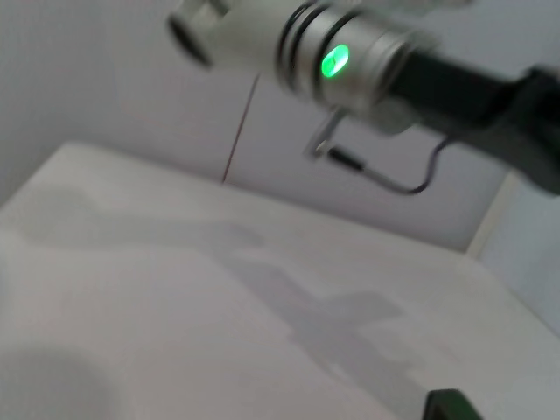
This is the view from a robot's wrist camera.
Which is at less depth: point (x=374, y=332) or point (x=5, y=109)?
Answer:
Point (x=374, y=332).
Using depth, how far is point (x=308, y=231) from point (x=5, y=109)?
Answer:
Roughly 39.1 cm.
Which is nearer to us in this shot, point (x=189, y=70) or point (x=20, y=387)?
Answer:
Point (x=20, y=387).
